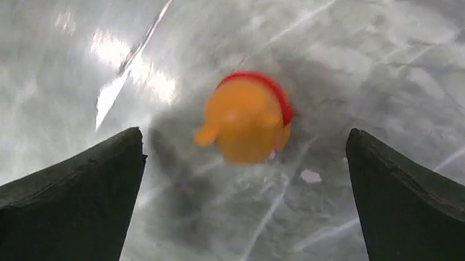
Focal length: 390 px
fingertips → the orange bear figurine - 4.0 cm
